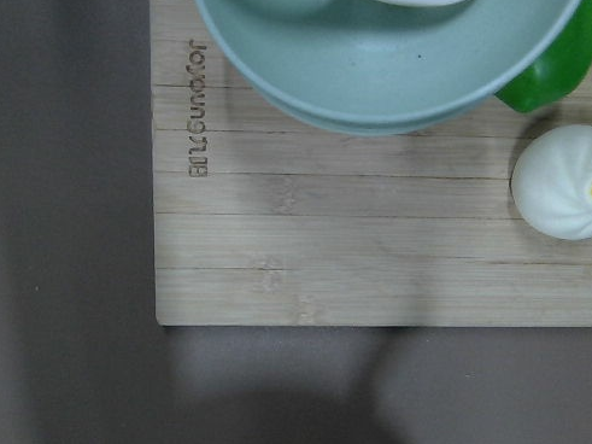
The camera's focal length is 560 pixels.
Prompt: I'd like to know the distance between the mint bowl seen at (x=398, y=51) and the white bun seen at (x=573, y=190). Use a full sentence.
Response: A string stretched from the mint bowl seen at (x=398, y=51) to the white bun seen at (x=573, y=190) would measure 0.12 meters.

Prompt: Which is nearer to us in this shot, the mint bowl seen at (x=398, y=51) or the white bun seen at (x=573, y=190)? Use a full sentence.
Response: Comparing how far the mint bowl seen at (x=398, y=51) and the white bun seen at (x=573, y=190) are from the camera, the nearer is the mint bowl.

Prompt: what's the real distance the wooden board seen at (x=398, y=256) to the surface at (x=547, y=215)
Use a full sentence.
Response: Going straight from the wooden board seen at (x=398, y=256) to the surface at (x=547, y=215) covers 0.08 meters.

Prompt: From the camera, how far is the wooden board seen at (x=398, y=256)? Use a full sentence.
Response: From the viewpoint of this photo, the wooden board seen at (x=398, y=256) is 0.31 meters away.

Prompt: What's the z-distance of the surface at (x=154, y=185) from the camera? Use a full sentence.
Response: The estimated depth of the surface at (x=154, y=185) from the camera is 0.30 meters.

Prompt: Tell me how far into the scene the surface at (x=280, y=275) sits, measured from the camera. Use a full sentence.
Response: From where the picture was taken, the surface at (x=280, y=275) is about 0.31 meters away.

Prompt: What distance is the surface at (x=299, y=27) from the camera at? Use a full sentence.
Response: Relative to the camera, the surface at (x=299, y=27) sits at a depth of 0.23 meters.

